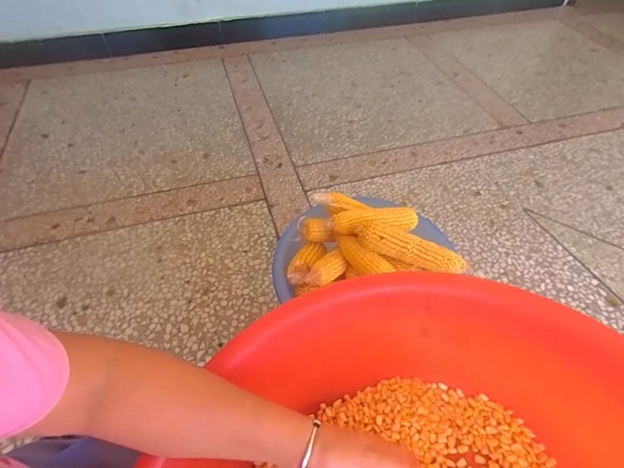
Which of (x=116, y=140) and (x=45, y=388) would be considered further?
(x=116, y=140)

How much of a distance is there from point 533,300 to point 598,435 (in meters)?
0.148

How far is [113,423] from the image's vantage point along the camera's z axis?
309 millimetres

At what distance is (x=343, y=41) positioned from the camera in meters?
2.288

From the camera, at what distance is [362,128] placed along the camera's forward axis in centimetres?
163.5

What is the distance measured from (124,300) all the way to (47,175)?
0.930 meters

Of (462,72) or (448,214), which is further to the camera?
(462,72)

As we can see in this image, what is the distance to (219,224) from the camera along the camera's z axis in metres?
1.251

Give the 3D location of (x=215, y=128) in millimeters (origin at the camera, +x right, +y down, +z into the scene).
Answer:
(-478, -526, 1740)

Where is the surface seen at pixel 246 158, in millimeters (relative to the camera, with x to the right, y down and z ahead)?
(-282, -329, 1520)

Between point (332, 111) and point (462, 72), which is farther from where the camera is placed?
point (462, 72)

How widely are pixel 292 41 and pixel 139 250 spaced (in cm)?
184.7

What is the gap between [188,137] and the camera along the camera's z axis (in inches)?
67.32

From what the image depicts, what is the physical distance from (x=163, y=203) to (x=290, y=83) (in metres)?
1.097

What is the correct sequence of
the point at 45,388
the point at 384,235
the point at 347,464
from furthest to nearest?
the point at 384,235, the point at 347,464, the point at 45,388

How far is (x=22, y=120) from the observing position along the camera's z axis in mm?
1970

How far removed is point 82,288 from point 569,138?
2.002 m

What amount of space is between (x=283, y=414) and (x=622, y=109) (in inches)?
87.24

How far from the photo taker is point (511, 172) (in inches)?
54.66

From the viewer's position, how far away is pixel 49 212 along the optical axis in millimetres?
1377

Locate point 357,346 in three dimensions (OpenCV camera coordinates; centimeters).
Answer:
(5.7, 13.9, 43.6)

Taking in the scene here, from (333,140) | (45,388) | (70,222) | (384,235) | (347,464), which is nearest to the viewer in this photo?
(45,388)

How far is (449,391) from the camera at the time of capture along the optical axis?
45.1cm
